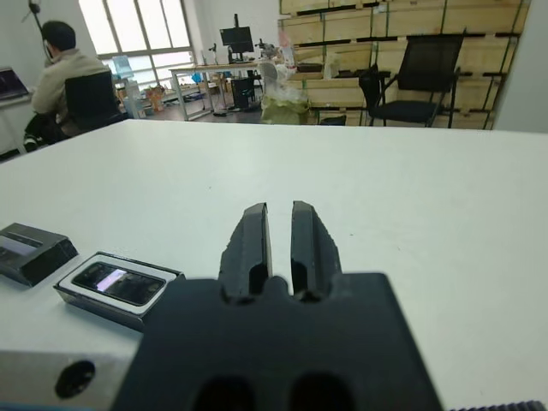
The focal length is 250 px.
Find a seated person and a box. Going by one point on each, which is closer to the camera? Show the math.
Seated person: at (63, 72), depth ≈ 164.9 cm
Box: at (77, 296), depth ≈ 20.7 cm
Comparison: 20.7 < 164.9
Answer: box
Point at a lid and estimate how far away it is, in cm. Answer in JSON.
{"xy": [33, 251], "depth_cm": 25.6}
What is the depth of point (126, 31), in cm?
365.4
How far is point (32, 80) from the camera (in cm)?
262.1
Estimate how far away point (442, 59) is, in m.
1.915
